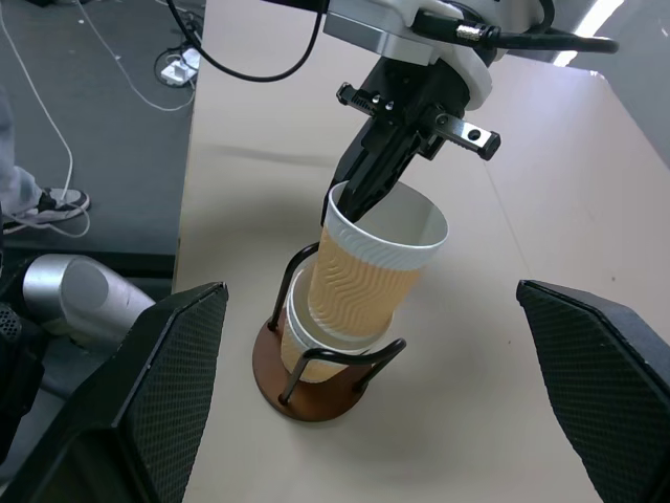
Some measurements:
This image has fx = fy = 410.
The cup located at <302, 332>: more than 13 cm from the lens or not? yes
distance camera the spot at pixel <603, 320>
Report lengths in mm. approximately 73 mm
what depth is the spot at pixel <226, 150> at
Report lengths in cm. approximately 45.9 cm
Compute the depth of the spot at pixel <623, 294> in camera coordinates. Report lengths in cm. approximately 47.8 cm
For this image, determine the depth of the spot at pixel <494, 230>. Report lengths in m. approximately 0.495 m
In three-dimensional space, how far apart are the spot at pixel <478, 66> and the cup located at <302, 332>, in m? approximately 0.185 m
